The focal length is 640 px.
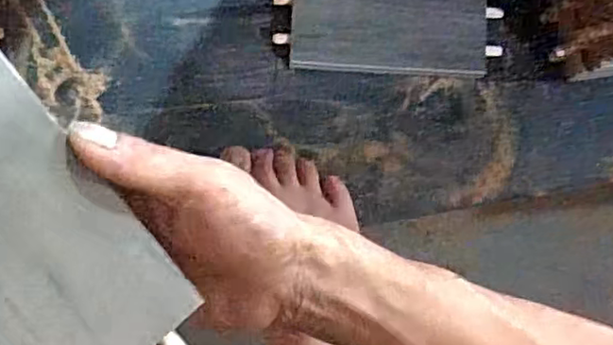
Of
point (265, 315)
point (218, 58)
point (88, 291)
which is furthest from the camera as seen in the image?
point (218, 58)

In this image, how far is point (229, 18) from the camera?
51.4cm

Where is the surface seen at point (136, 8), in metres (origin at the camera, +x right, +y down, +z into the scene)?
(-0.138, -0.134, 0.510)

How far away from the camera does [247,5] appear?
1.690ft

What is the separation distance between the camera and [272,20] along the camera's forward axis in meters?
0.515

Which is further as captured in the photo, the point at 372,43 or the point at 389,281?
the point at 372,43

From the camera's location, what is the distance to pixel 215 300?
289 millimetres

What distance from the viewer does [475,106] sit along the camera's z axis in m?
0.535

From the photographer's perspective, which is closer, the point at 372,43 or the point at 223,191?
the point at 223,191

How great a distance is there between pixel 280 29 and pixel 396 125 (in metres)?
0.120

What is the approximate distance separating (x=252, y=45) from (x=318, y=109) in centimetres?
7.3

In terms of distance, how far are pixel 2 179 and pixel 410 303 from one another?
0.620 ft

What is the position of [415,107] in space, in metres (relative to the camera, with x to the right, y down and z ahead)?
(0.086, -0.052, 0.531)

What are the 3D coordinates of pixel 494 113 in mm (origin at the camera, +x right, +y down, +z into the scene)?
(149, -47, 536)

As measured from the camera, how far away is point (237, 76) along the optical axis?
0.511 meters

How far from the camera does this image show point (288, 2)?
1.690 ft

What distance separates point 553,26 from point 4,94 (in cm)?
43.5

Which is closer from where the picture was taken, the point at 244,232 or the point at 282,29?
the point at 244,232

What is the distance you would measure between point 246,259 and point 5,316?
101 mm

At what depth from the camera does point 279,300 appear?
0.962 feet

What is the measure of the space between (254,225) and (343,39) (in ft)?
0.962

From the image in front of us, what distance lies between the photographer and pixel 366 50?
526 mm

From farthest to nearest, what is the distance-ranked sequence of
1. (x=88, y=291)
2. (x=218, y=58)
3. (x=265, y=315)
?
(x=218, y=58) → (x=265, y=315) → (x=88, y=291)
